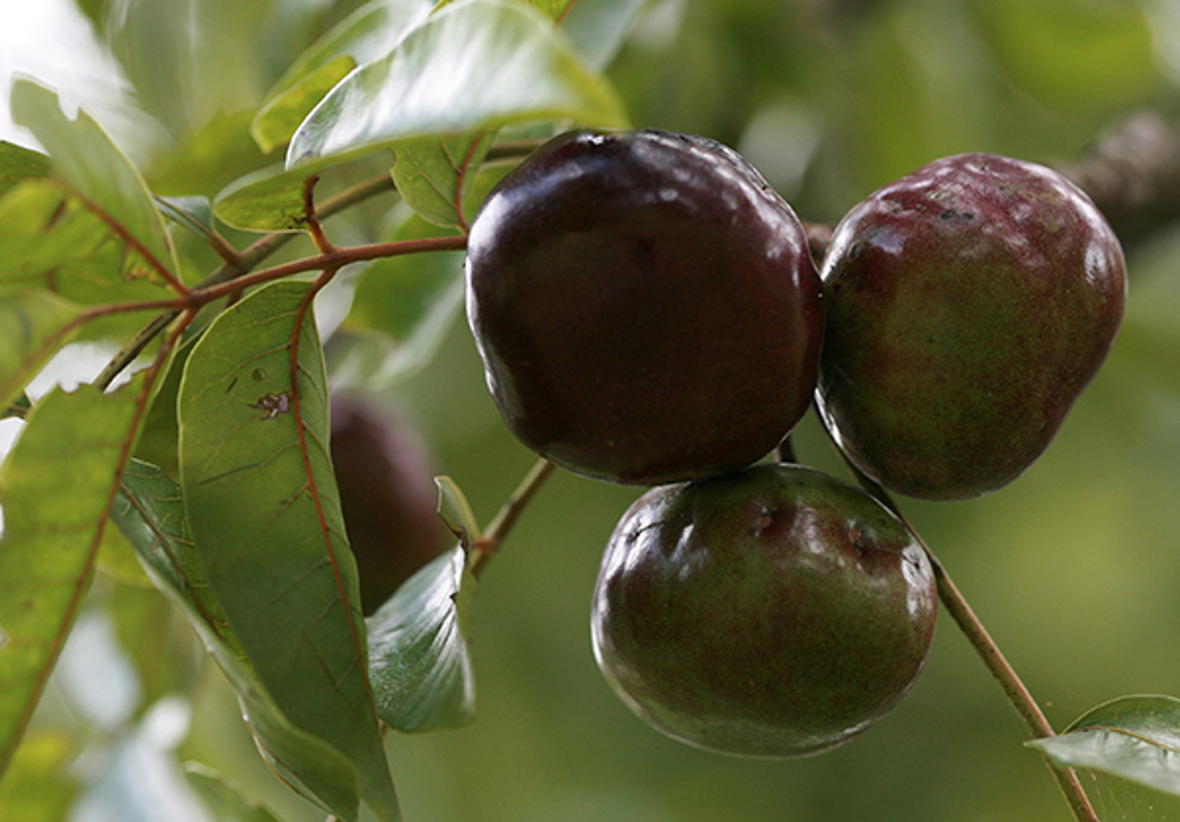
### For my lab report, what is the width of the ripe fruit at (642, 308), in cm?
3.5 cm

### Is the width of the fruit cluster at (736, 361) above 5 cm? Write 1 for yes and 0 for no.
1

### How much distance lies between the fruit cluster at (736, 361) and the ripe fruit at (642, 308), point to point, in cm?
Approximately 1.2 cm.

